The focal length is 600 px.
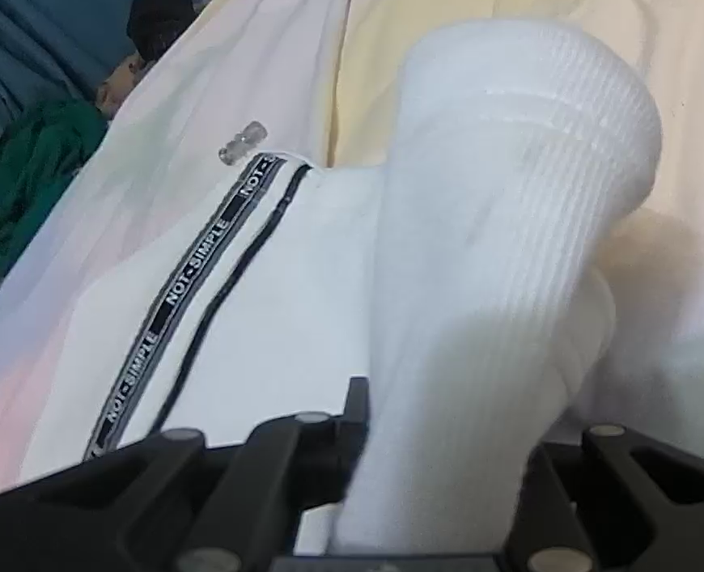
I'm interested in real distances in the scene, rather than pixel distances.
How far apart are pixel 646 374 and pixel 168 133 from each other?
40.8 centimetres

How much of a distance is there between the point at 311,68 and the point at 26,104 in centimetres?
138.0

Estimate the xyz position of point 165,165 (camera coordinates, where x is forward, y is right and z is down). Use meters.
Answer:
(0.429, -0.140, -0.089)

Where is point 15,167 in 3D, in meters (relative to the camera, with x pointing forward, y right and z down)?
(1.225, -0.783, -0.263)

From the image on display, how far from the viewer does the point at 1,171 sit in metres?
1.230

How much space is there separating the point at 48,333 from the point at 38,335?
1.5 centimetres

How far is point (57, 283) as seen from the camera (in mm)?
438

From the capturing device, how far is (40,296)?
1.459 ft

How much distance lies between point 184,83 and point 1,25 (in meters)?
1.240

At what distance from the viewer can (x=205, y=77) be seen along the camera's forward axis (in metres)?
0.473

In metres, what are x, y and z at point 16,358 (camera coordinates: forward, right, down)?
(0.415, -0.261, 0.058)

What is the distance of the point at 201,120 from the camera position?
43.0 cm

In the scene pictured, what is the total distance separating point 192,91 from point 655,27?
1.220 feet

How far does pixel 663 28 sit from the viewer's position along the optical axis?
0.216 meters

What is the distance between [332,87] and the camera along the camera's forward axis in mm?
349

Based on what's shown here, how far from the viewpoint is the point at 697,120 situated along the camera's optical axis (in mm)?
184

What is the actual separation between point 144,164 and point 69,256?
0.096 metres

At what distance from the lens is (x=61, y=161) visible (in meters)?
1.202
